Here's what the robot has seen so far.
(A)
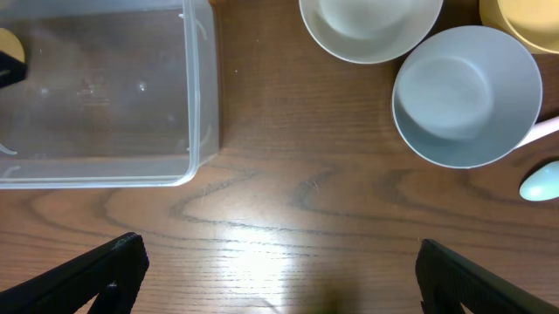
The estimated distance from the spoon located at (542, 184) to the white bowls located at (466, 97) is 112 millimeters.
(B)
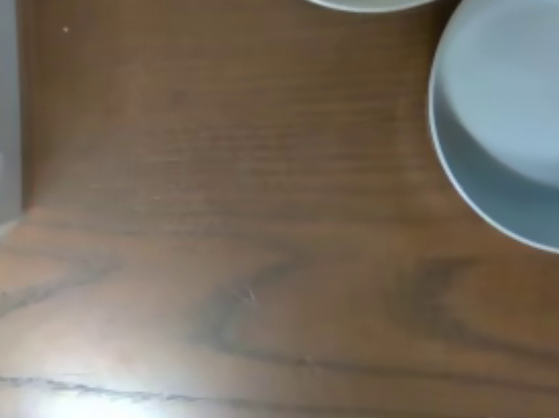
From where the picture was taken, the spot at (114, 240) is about 300 millimeters away.
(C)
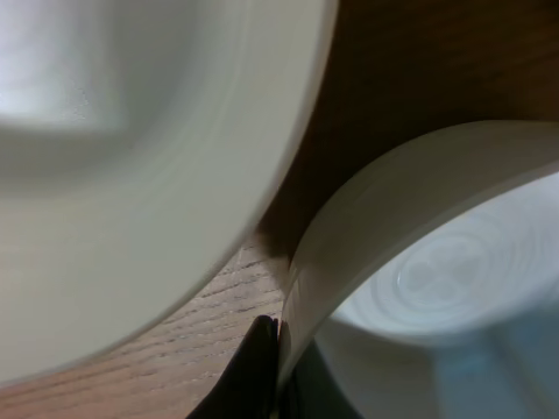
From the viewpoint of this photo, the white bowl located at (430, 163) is 83 millimeters away.
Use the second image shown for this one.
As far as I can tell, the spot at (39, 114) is 293 millimeters from the camera.
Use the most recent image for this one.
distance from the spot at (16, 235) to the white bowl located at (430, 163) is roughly 89 millimeters
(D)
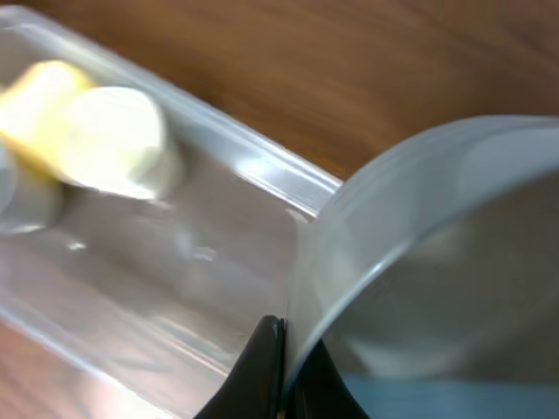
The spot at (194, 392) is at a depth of 325 millimeters.
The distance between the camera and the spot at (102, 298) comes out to 340 millimeters.
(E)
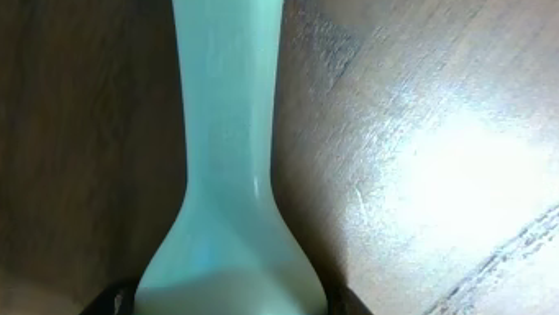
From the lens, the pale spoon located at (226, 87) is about 72 millimeters away.
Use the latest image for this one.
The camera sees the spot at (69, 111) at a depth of 77 millimeters.
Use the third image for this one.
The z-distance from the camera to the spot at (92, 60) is 80 millimeters.
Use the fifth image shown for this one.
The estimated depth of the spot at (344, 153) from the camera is 84 millimeters.
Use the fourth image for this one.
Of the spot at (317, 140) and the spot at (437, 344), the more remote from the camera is the spot at (317, 140).
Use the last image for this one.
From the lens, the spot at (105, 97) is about 76 millimeters away.
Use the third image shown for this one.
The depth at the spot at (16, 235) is 78 millimeters.
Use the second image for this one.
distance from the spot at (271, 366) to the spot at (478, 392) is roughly 95 millimeters
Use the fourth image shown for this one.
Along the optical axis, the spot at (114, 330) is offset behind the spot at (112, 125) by 62 millimeters.
